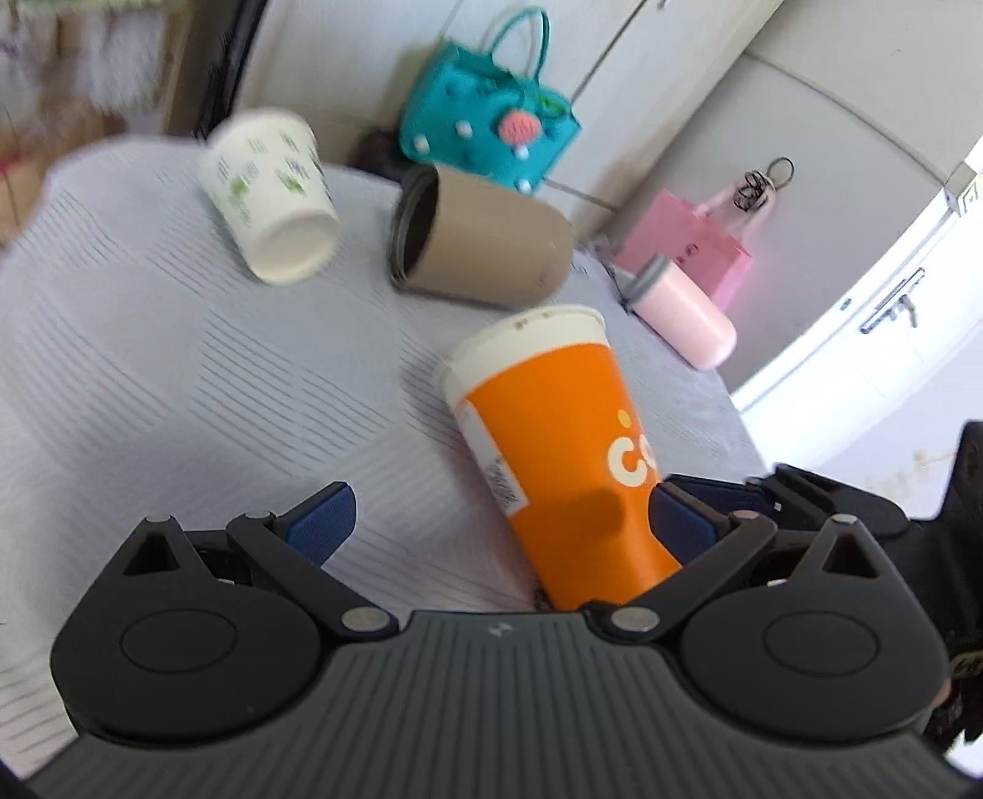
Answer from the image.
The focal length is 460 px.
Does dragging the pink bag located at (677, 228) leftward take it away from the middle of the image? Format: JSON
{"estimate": "no"}

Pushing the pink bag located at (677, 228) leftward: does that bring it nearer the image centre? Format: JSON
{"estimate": "yes"}

